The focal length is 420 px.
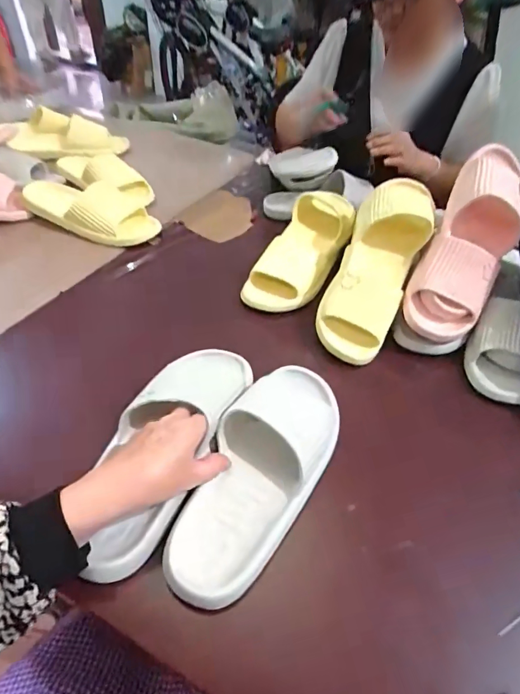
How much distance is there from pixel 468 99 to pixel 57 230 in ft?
3.02

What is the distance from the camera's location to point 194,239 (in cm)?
82.0

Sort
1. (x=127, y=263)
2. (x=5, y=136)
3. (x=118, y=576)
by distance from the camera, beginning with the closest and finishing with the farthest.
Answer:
1. (x=118, y=576)
2. (x=127, y=263)
3. (x=5, y=136)

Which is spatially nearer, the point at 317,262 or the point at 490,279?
the point at 490,279

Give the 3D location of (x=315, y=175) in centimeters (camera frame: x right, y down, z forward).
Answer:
(11.6, -36.0, 89.6)

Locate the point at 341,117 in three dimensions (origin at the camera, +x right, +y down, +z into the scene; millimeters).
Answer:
(175, -487, 907)

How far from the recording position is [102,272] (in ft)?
2.46

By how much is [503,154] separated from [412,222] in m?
0.15

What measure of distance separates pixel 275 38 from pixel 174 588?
9.202 feet

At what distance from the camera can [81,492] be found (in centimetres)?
35.7

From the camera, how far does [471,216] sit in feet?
1.89

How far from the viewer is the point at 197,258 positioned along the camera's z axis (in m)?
0.76

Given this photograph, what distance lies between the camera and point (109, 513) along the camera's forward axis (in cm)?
35.6

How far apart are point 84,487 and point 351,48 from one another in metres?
1.04

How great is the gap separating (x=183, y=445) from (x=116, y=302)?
1.359 ft

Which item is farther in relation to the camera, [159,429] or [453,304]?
[453,304]

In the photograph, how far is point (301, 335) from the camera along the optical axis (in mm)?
626

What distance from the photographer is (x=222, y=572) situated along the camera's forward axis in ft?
1.20

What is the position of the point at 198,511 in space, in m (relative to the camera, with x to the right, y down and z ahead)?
(-0.059, 0.159, 0.407)

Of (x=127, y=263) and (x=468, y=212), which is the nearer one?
(x=468, y=212)

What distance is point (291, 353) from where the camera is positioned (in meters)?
0.62

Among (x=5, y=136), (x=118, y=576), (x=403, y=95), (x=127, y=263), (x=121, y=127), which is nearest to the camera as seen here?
(x=118, y=576)

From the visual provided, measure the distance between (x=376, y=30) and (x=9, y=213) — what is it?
81.1cm
